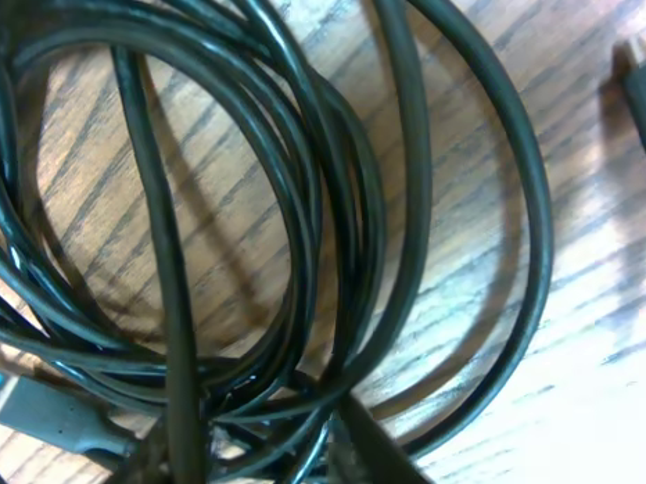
Would a gripper entering from the right border of the photo reach the grey USB plug at 28,407 sooner than one entering from the left border? No.
If the gripper pushed the grey USB plug at 28,407 sideways away from itself, which way would the grey USB plug at 28,407 slide, left or right, from the camera's view? Left.
